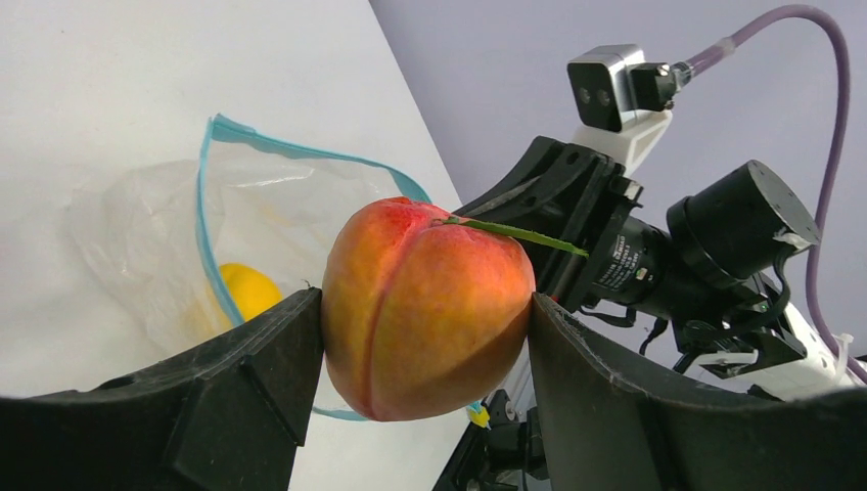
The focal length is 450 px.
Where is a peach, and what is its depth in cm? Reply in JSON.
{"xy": [428, 281], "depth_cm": 12.3}
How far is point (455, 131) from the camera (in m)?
0.798
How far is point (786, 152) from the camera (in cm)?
62.3
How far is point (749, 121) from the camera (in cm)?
62.6
